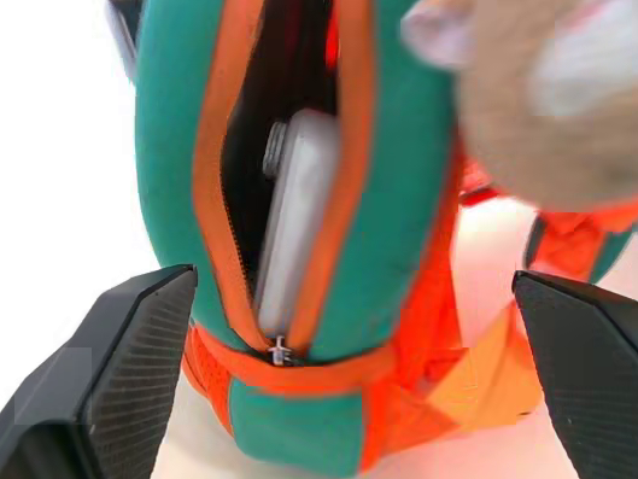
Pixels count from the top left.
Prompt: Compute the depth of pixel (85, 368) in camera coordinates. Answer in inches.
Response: 2.4

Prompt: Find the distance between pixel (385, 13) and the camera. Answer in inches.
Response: 3.6

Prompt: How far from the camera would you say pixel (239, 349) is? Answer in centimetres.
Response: 14.3

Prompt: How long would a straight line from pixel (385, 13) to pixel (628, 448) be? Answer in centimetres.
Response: 8.3

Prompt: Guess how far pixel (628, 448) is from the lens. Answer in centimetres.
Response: 6.6

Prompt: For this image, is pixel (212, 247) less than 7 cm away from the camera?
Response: no

